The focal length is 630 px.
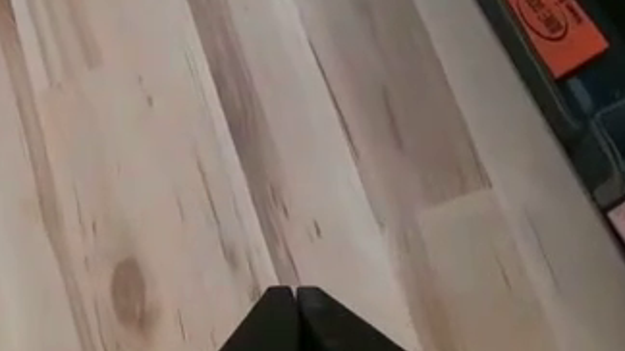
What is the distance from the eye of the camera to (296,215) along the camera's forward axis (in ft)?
0.814

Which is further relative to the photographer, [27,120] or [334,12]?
[27,120]

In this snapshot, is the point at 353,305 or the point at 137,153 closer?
the point at 353,305

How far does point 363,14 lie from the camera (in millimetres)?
256

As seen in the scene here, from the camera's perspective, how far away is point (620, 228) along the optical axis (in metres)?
0.215

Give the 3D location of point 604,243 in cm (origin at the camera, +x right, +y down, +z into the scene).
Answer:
(9.8, 2.4, 22.2)

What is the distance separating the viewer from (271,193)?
252 mm

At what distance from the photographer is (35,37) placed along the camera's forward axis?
0.956 feet

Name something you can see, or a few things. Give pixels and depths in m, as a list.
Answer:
- orange label (548, 14): 0.229 m

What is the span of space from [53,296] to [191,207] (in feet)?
0.253

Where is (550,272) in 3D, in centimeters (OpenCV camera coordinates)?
(8.1, 3.4, 22.4)

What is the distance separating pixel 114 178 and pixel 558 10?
0.609ft

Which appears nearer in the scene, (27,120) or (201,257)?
(201,257)

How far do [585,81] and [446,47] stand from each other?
5.0 centimetres

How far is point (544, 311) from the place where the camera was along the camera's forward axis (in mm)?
223

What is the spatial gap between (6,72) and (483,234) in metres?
0.230

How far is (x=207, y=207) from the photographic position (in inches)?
10.12

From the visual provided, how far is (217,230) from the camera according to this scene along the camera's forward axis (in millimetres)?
254
